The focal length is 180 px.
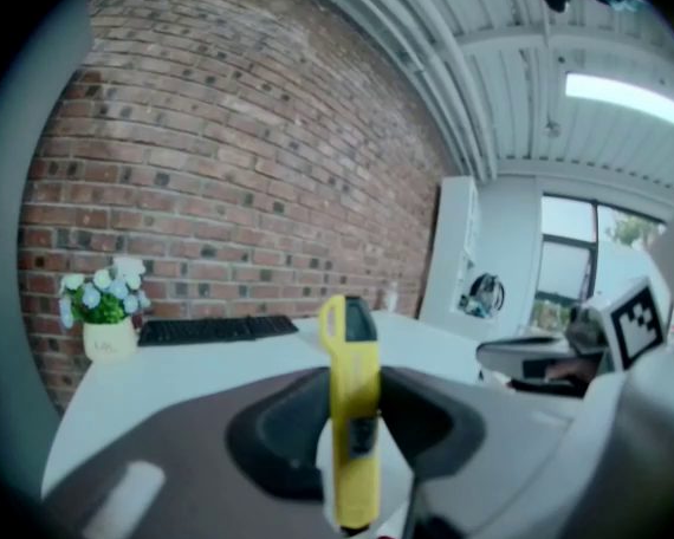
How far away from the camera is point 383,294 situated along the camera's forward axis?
107.7cm

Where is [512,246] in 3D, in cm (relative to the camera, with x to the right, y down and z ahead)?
(222.6, -33.3, 167.6)

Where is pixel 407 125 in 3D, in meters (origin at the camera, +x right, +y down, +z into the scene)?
(0.459, -0.992, 0.985)

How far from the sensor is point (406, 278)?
4.082 feet

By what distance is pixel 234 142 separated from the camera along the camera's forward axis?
44.4 cm

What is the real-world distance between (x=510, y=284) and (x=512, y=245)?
0.508 meters

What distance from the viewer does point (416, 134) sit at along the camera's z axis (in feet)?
3.540

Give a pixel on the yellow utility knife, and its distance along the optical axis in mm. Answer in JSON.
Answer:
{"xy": [352, 414], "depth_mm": 85}

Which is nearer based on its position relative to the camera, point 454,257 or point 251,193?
point 251,193

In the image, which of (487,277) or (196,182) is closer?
(196,182)

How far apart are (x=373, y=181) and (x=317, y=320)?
72.9 centimetres

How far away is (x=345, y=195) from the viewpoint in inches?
29.86

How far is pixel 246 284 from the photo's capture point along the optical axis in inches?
21.60

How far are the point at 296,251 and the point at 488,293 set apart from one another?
1.741 metres

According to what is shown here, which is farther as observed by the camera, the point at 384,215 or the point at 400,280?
the point at 400,280

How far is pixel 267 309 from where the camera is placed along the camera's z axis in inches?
23.95

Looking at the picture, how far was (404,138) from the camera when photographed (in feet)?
3.245

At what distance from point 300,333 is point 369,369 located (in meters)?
0.508
